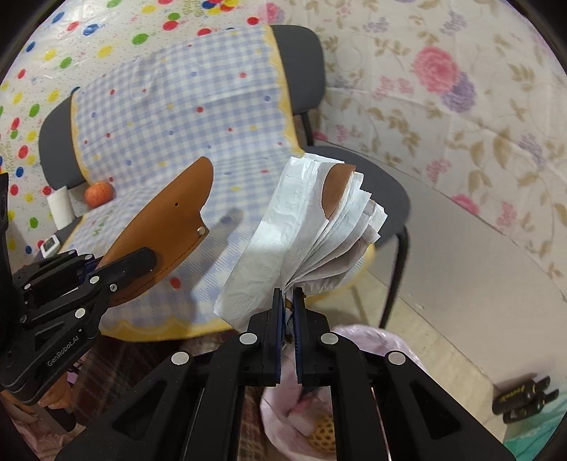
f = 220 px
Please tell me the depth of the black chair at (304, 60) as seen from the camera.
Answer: approx. 0.397 m
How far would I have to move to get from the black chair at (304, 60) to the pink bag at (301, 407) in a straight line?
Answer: approx. 0.801 m
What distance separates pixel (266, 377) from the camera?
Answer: approx. 0.064 m
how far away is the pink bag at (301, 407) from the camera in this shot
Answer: approx. 0.371 m
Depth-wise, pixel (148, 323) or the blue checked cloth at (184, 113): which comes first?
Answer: pixel (148, 323)
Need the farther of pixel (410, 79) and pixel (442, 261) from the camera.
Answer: pixel (442, 261)
